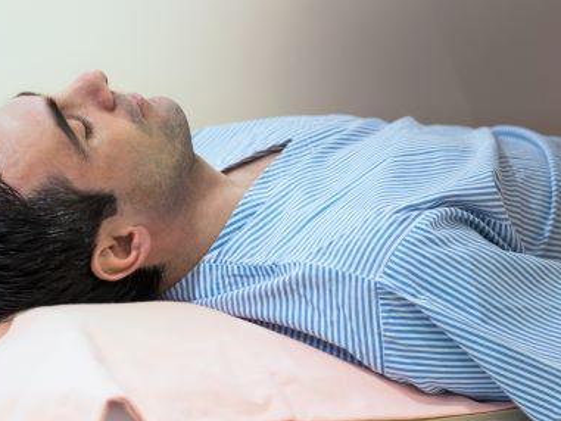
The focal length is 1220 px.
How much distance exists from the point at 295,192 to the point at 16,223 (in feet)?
1.02

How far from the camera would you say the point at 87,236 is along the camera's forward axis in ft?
4.12

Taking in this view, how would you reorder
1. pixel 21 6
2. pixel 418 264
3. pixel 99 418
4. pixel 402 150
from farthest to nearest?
pixel 21 6 > pixel 402 150 > pixel 418 264 > pixel 99 418

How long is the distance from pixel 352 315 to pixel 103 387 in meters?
0.27

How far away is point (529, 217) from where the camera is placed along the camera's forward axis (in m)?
1.38

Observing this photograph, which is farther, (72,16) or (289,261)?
(72,16)

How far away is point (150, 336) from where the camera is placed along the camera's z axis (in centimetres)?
111

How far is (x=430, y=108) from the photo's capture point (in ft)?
6.45

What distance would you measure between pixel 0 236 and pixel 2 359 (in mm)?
155

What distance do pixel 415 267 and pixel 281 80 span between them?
2.42 feet

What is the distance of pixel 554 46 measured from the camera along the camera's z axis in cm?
206

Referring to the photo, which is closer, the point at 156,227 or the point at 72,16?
the point at 156,227

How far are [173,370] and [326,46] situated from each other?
873mm

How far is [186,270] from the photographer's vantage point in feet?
4.44

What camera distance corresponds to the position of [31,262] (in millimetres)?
1236

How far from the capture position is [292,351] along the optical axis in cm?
116

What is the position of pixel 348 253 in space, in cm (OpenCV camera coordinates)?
(7, 4, 117)

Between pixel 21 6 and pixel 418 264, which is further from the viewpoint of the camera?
pixel 21 6

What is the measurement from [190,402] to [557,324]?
37 centimetres

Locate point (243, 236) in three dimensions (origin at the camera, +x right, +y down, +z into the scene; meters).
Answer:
(-0.04, 0.03, 1.32)

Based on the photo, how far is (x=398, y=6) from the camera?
1862 millimetres

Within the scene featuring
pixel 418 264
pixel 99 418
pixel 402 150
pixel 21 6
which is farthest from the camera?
pixel 21 6

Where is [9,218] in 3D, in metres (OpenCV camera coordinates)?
(-0.27, 0.01, 1.22)
